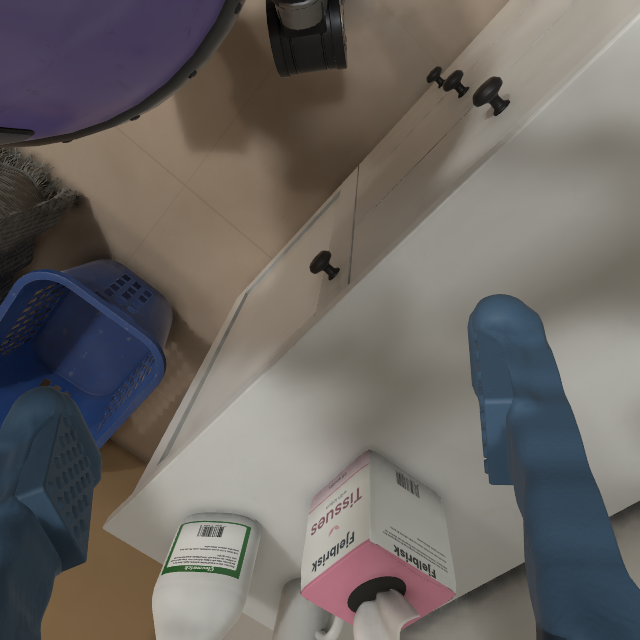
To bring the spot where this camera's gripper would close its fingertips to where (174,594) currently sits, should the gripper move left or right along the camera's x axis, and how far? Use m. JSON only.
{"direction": "left", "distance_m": 0.146}

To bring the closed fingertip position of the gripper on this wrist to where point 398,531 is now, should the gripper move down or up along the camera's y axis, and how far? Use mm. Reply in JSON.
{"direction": "down", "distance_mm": 191}

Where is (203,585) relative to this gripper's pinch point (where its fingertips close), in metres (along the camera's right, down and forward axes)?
(-0.116, 0.273, 0.416)

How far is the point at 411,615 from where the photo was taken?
0.448 meters

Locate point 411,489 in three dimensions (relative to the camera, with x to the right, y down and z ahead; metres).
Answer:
(0.102, 0.190, 0.562)

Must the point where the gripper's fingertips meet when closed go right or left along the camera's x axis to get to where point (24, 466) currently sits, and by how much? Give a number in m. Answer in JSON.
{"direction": "left", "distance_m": 0.050}

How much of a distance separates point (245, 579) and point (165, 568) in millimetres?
94

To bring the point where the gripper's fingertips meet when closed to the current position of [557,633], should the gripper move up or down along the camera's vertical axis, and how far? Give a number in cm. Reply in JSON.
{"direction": "down", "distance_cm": 1.8}

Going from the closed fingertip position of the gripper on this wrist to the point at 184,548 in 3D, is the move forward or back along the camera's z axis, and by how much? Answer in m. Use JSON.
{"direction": "forward", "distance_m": 0.460}

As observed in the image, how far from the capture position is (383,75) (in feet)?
3.636

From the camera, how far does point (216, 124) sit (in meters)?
1.186

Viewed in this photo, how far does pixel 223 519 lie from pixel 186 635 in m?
0.138

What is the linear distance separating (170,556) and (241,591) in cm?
9.8

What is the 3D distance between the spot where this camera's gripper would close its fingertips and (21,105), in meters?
0.241

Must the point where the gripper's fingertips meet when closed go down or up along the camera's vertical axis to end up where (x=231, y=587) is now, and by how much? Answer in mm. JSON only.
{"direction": "down", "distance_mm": 277}

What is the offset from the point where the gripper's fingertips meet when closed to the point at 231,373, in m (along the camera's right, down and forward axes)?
(-0.125, 0.065, 0.639)

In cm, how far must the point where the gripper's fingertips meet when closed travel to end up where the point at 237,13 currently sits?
31.2

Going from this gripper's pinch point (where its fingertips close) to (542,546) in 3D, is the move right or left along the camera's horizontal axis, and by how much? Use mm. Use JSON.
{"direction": "right", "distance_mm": 41}

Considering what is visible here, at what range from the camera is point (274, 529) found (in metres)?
0.648

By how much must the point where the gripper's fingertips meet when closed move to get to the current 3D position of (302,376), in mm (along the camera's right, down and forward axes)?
(-7, 42, 398)
